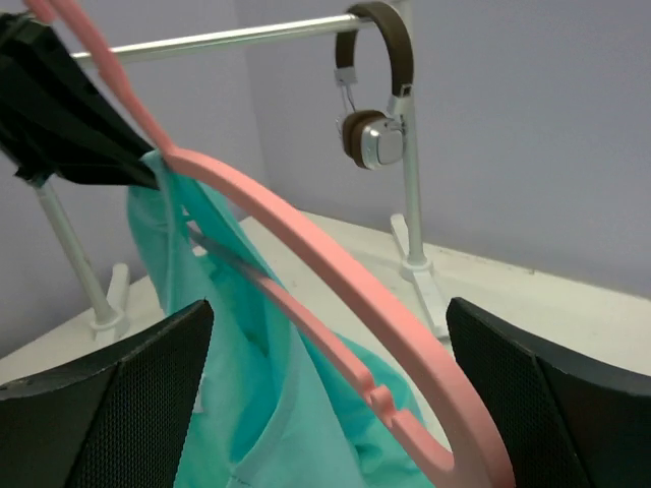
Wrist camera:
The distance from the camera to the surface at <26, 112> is 9.4 inches.
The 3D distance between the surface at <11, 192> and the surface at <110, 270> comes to 8.9 inches.
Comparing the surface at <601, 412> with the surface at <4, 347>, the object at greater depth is the surface at <4, 347>.
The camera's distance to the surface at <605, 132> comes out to 22.6 inches.
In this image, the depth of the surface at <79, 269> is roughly 24.2 inches.
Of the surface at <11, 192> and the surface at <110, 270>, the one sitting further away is the surface at <110, 270>.
